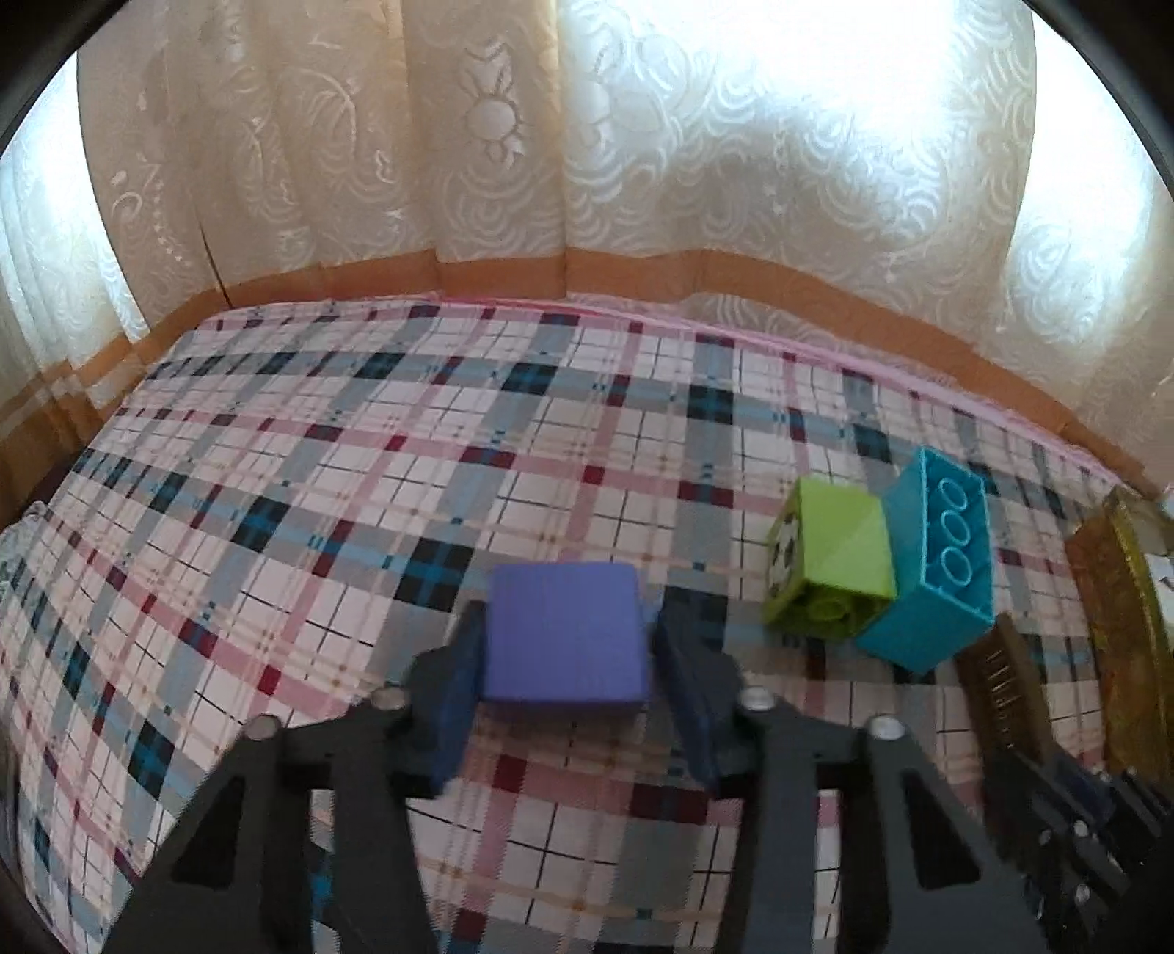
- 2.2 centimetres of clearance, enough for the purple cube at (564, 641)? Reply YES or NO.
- NO
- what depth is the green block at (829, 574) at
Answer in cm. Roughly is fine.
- Around 10 centimetres.
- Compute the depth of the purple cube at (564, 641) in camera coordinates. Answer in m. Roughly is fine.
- The depth is 0.10 metres.
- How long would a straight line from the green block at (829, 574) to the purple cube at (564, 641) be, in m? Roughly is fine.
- Roughly 0.07 metres in a straight line.
